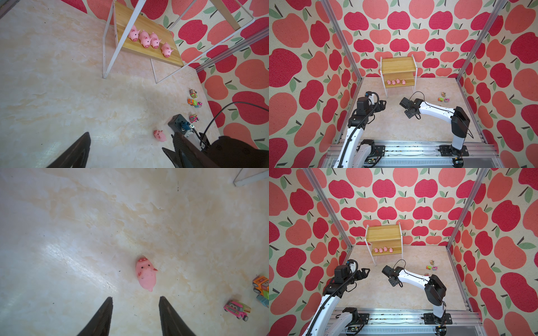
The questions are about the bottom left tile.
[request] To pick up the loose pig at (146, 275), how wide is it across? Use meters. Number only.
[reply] 0.032
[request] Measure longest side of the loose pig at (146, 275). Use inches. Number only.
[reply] 1.8
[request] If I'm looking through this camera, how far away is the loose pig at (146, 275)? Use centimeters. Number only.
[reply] 14.5
